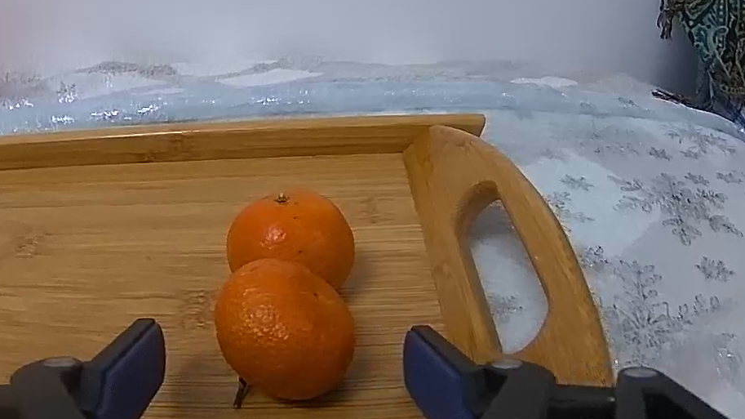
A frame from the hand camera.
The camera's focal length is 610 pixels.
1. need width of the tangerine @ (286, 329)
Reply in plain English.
Around 4.0 cm across.
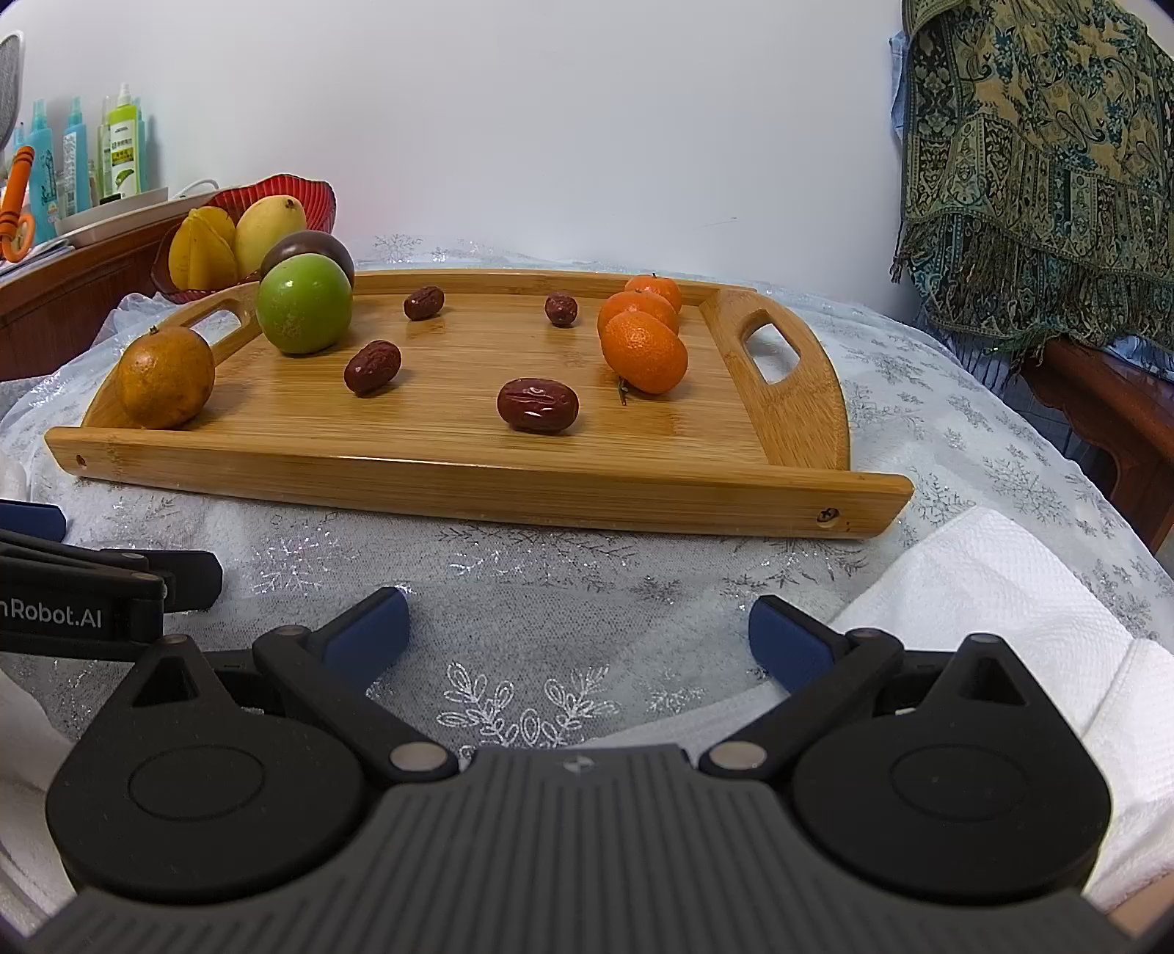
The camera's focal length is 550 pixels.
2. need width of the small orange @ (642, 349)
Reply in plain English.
Around 3.0 cm across.
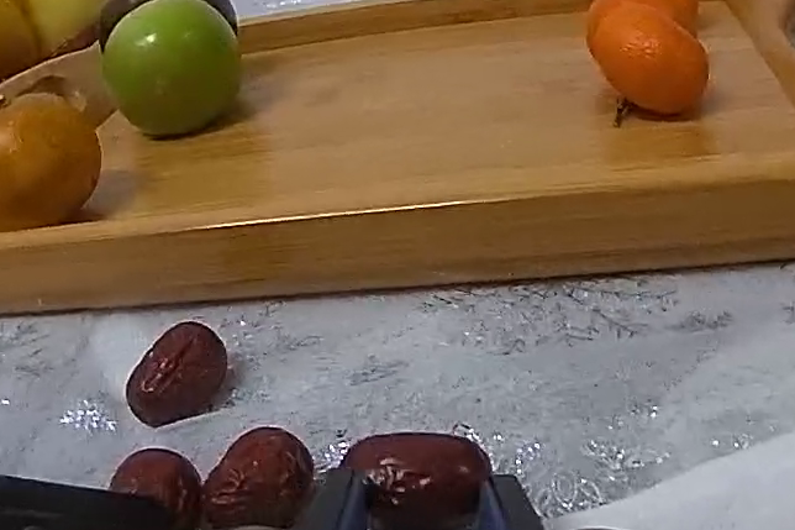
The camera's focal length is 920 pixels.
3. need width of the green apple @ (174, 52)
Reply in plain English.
Around 5.8 cm across.
